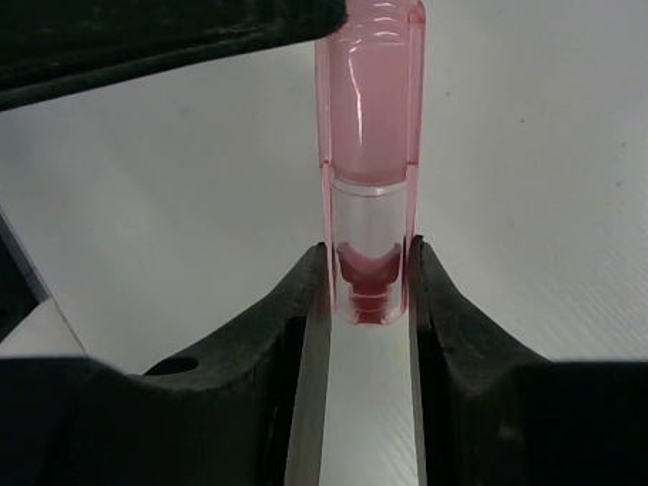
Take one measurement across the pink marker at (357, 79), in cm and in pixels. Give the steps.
Actual size ≈ 2.5 cm
Edge pixels: (316, 78), (422, 83)
Size in pixels = √((422 − 316)² + (83 − 78)²) = 106 px
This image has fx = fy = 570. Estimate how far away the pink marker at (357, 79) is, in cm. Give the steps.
Distance = focal length × actual size / size in pixels = 570 × 2.5 / 106 = 13.4 cm
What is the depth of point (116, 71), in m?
0.103
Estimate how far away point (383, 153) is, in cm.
13.6
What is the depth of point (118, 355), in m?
0.305
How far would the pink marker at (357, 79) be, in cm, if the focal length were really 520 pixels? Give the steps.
Distance = focal length × actual size / size in pixels = 520 × 2.5 / 106 = 12.3 cm
